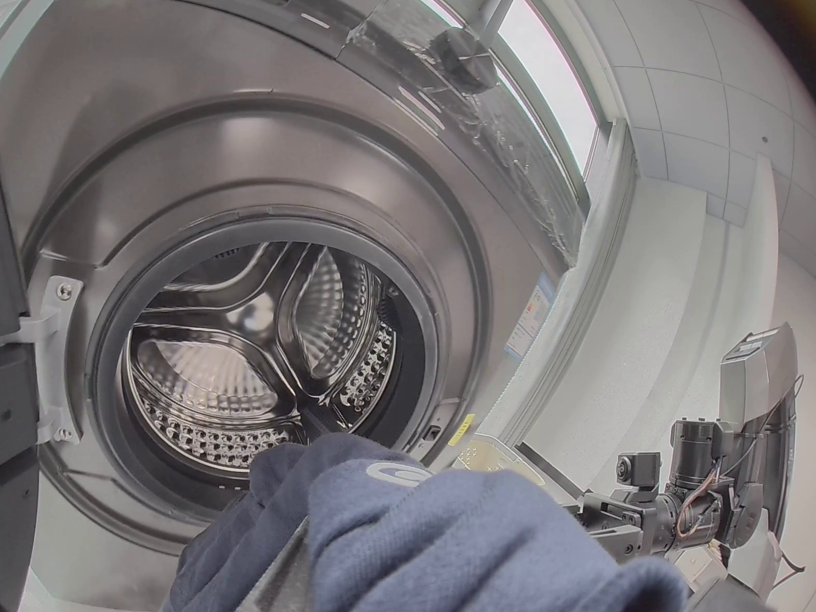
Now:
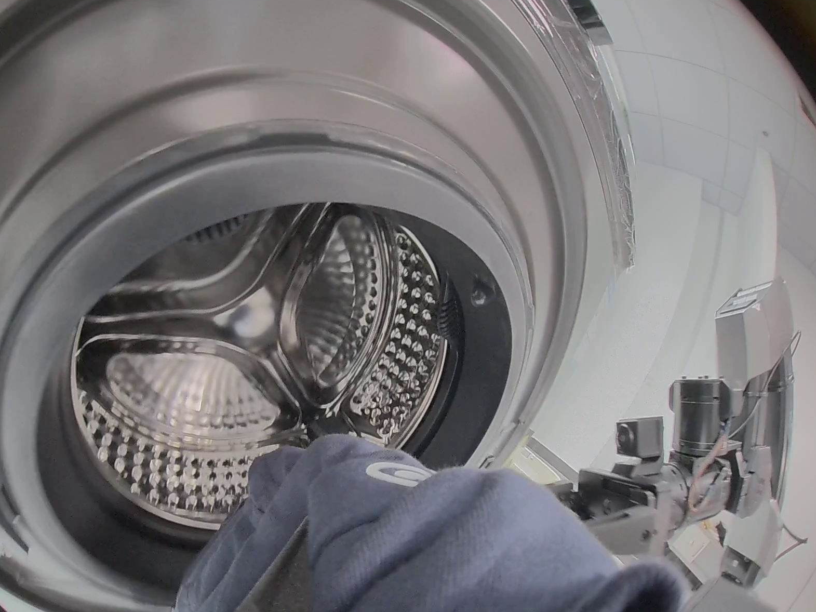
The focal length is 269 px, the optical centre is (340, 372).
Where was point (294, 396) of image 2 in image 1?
[291, 385]
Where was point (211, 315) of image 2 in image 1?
[224, 312]
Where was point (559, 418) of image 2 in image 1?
[560, 432]
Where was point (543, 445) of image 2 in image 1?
[545, 459]
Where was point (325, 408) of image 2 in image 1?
[317, 398]
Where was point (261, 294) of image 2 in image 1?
[264, 297]
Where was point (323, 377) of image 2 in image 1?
[316, 371]
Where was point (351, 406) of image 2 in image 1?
[340, 398]
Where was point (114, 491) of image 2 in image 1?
[143, 423]
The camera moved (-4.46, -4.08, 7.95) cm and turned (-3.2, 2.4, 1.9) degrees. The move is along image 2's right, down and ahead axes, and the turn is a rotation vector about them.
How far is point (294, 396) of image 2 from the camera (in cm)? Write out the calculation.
In image 1: (291, 385)
Lens distortion: small
Without the rotation = (291, 385) rotated by (3.2, -2.4, -1.9) degrees = (280, 372)
Disparity in y = 372 - 396 = -24 px
Pixels from centre = 372 - 372 = 0 px
Depth = (focal length * move down - pixels from centre * move ahead) / disparity = (269 * (-4.08) - 0 * 7.95) / (-24) = (-1097.52 - 0) / (-24) = -1097.52 / (-24) = 45.7 cm
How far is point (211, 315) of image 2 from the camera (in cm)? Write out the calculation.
In image 1: (224, 312)
Lens distortion: too large to triangulate
Estimated depth: about 33.0 cm
